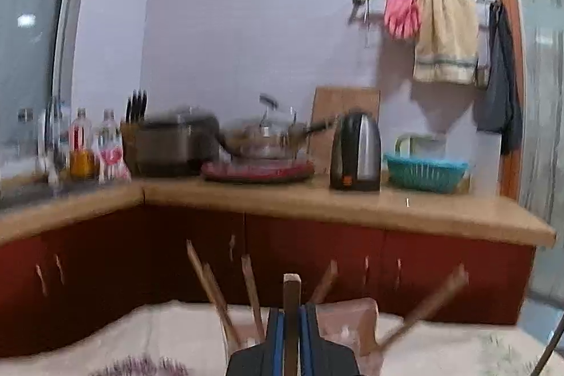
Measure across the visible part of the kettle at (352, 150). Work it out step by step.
True span ≈ 14.2 cm
Edges: (331, 150), (381, 152)
Span in pixels = √((381 − 331)² + (152 − 150)²) = 50 px
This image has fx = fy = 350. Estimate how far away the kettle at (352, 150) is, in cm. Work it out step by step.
Distance from the camera = focal length × true span ÷ span in pixels = 350 × 14.2 ÷ 50 = 99.4 cm
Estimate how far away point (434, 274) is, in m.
0.777
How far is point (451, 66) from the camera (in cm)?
102.5
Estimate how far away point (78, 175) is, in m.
1.153
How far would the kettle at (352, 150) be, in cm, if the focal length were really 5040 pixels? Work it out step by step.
Distance from the camera = focal length × true span ÷ span in pixels = 5040 × 14.2 ÷ 50 = 1431.4 cm
